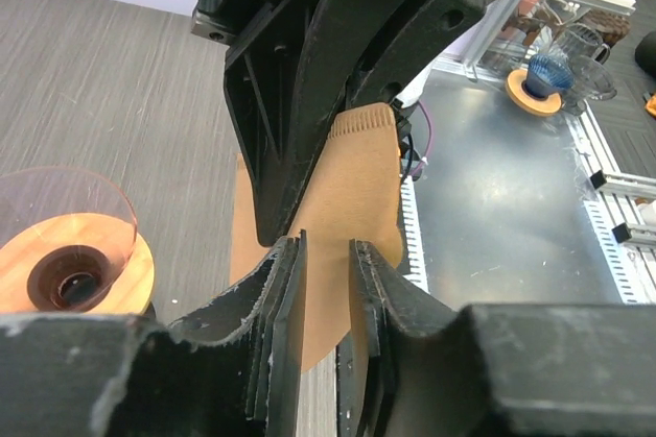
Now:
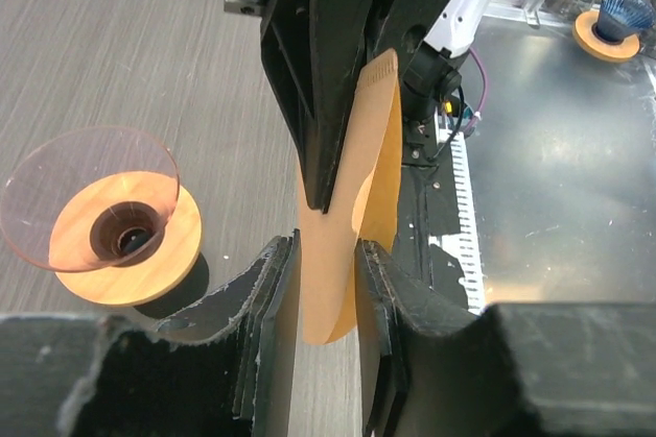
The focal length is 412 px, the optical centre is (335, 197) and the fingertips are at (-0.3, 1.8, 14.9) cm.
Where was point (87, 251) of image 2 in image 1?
[23, 302]
